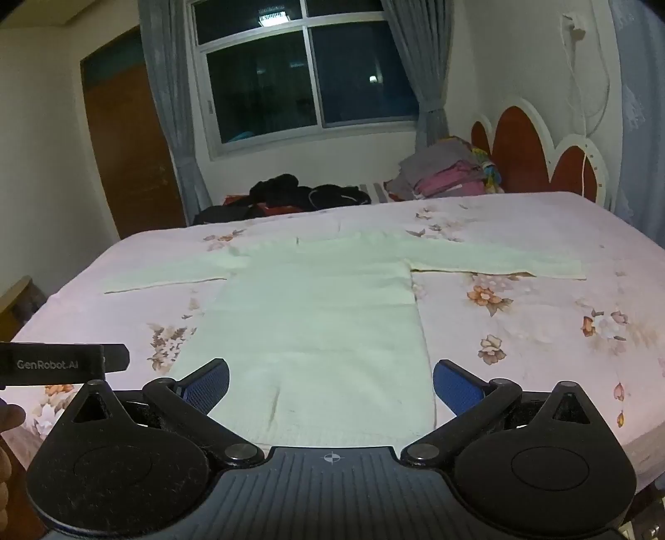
Out of the spot at x=458, y=329 and the spot at x=329, y=266, which is closer in? Format: JSON -> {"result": "spot at x=458, y=329"}
Out of the spot at x=220, y=292 and the spot at x=507, y=49, which is closer in? Format: JSON -> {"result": "spot at x=220, y=292"}
Out of the spot at x=501, y=478 and the spot at x=438, y=66, which is closer in? Format: JSON -> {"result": "spot at x=501, y=478"}
depth of the spot at x=149, y=398
Answer in inches. Roughly is fine. Format: JSON -> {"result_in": 3}
Distance from the spot at x=458, y=329 to the spot at x=149, y=398 in inches? Roughly is fine. Format: JSON -> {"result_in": 16}
Give an estimate of the distance between the spot at x=507, y=49 and the spot at x=329, y=266. Answer in inches. Roughly is fine. Format: JSON -> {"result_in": 71}
